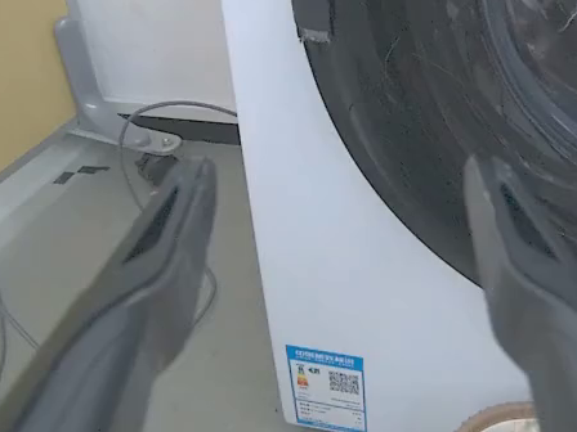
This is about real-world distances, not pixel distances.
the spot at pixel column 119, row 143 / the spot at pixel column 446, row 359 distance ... 0.800 m.
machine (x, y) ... column 258, row 142
